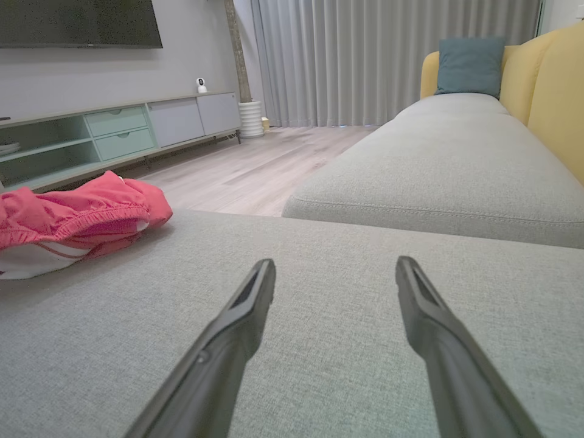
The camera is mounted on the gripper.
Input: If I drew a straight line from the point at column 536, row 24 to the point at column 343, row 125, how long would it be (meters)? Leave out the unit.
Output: 2.12
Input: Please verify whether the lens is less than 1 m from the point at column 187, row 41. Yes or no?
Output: no
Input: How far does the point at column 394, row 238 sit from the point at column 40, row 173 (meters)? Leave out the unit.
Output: 2.33
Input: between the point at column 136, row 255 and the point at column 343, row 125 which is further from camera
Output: point at column 343, row 125
